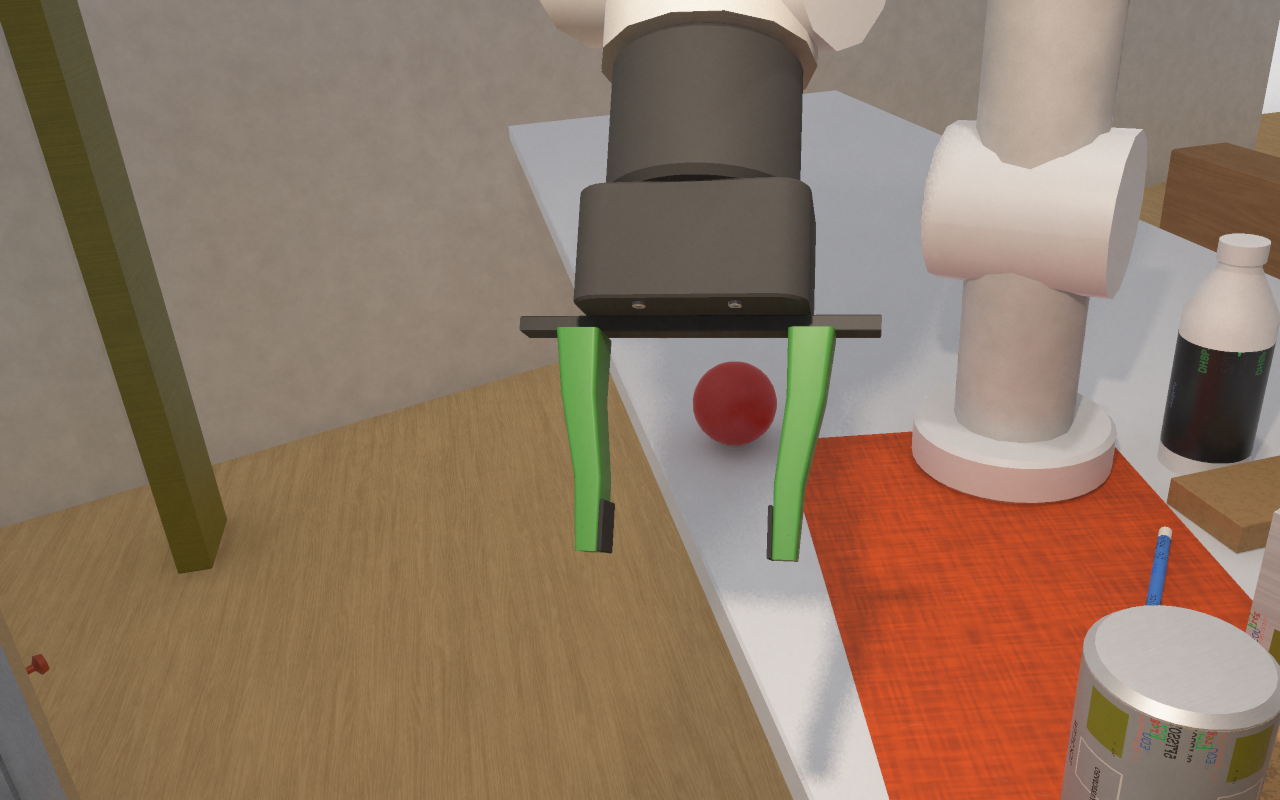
Question: Depth check: is the spot at pixel (261, 298) in front of the bottle at (1221, 362) from the camera's point of view? Answer in JSON.
Answer: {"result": false}

Question: Can you tell how far the pen at (1159, 567) is from the camera? Use millimetres. No need to be exact. Answer in JSON.
Answer: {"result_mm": 637}

Question: From where this photo was taken, how far away is the ball at (734, 403)? Use millimetres. No need to be exact. Answer in JSON.
Answer: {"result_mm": 789}

Question: Need depth of the spot at pixel (450, 261) from the camera. Use millimetres. No need to be exact. Answer in JSON.
Answer: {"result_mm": 2984}

Question: Work out how much farther the spot at pixel (53, 200) lies from the camera than the spot at pixel (578, 277) does. Use millimetres. No need to be exact. Answer in JSON.
Answer: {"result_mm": 2048}

Question: How far back from the lens is the spot at pixel (373, 596)? Use millimetres. No need to be exact. Answer in JSON.
Answer: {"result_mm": 2234}

Question: Judge whether the spot at pixel (1050, 406) lies more than 300 millimeters away from the camera. Answer in JSON.
Answer: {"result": true}

